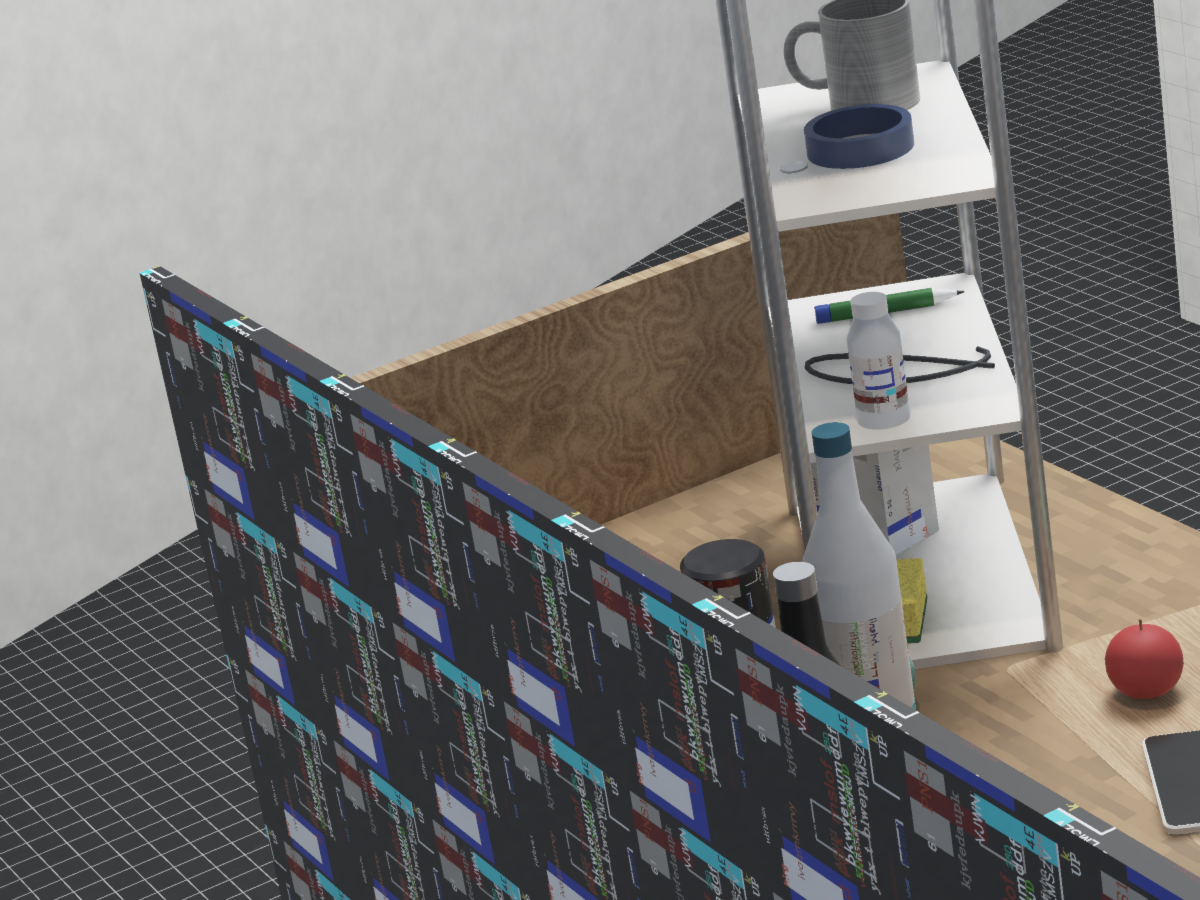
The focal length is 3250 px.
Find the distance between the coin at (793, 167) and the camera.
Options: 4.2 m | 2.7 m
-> 2.7 m
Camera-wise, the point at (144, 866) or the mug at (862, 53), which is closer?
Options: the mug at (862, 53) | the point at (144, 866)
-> the mug at (862, 53)
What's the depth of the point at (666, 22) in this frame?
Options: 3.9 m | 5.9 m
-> 5.9 m
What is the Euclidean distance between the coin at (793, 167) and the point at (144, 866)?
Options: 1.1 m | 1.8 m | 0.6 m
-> 1.8 m
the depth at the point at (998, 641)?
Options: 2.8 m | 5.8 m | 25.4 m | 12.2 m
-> 2.8 m
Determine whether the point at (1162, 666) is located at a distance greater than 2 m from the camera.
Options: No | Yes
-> Yes
